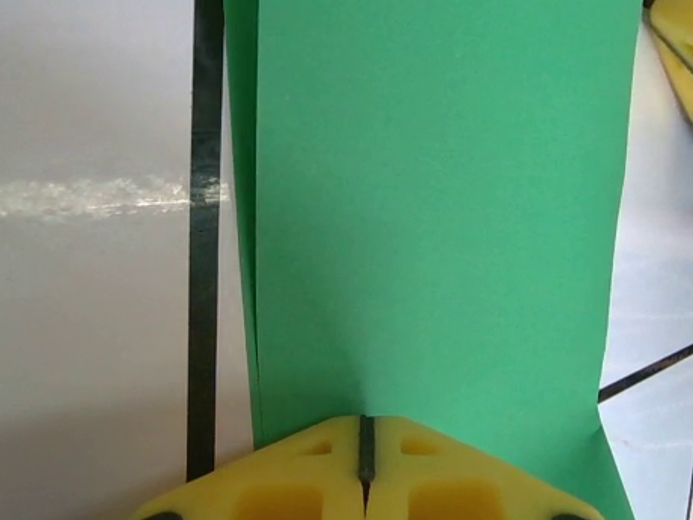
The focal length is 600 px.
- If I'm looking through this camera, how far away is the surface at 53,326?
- about 0.062 m
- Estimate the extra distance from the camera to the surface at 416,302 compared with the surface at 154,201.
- about 0.030 m
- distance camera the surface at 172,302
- about 0.071 m
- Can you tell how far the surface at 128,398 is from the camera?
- about 0.069 m
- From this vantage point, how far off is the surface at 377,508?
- about 0.067 m
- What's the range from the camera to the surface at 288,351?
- about 0.083 m
